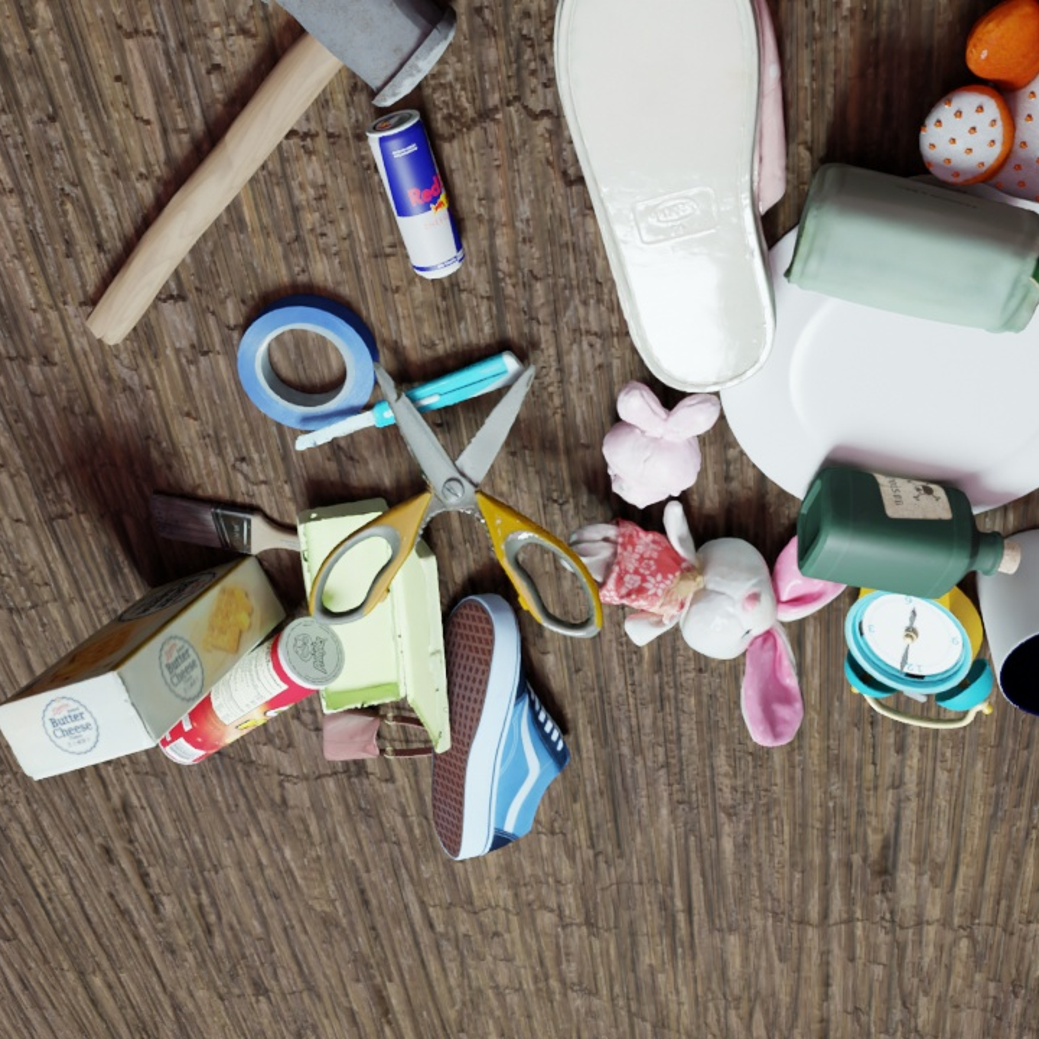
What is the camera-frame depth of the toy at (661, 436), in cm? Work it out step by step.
Opposite edges: (684, 397), (648, 506)
Actual size across the line of sight ≈ 7.2 cm
Size in the image = √((684 − 648)² + (506 − 397)²) = 115 px
Focal length ≈ 1320 px
Depth = focal length × actual size ÷ size in the image = 1320 × 7.2 ÷ 115 = 82.6 cm
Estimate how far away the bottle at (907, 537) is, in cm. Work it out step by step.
Opposite edges: (797, 515), (1018, 560)
Actual size across the line of sight ≈ 14.2 cm
Size in the image = √((1018 − 797)² + (560 − 515)²) = 226 px
Depth = focal length × actual size ÷ size in the image = 1320 × 14.2 ÷ 226 = 82.9 cm
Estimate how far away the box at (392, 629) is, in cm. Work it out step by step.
Opposite edges: (393, 508), (425, 732)
Actual size across the line of sight ≈ 16.5 cm
Size in the image = √((425 − 393)² + (732 − 508)²) = 226 px
Depth = focal length × actual size ÷ size in the image = 1320 × 16.5 ÷ 226 = 96.4 cm
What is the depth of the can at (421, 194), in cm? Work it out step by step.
Opposite edges: (390, 113), (445, 277)
Actual size across the line of sight ≈ 10.1 cm
Size in the image = √((445 − 390)² + (277 − 113)²) = 173 px
Depth = focal length × actual size ÷ size in the image = 1320 × 10.1 ÷ 173 = 77.1 cm
